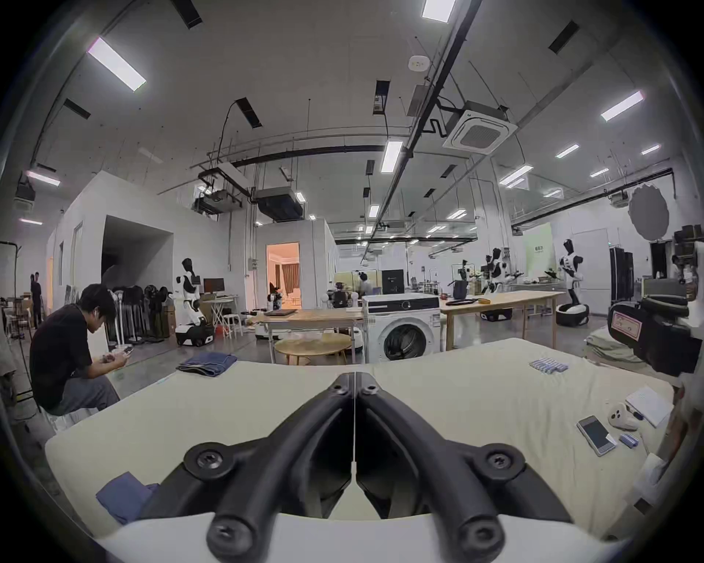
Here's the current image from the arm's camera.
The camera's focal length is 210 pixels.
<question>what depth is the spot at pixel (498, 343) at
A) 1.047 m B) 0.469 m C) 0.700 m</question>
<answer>A</answer>
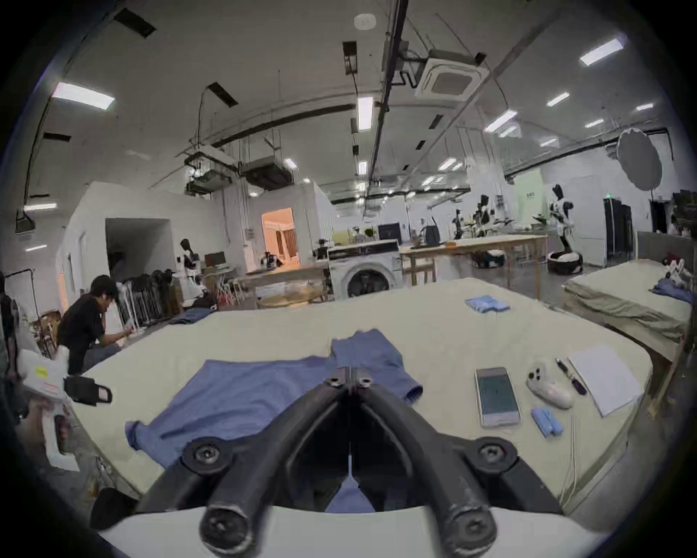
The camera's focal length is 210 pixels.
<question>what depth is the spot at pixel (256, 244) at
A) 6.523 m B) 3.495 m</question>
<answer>A</answer>
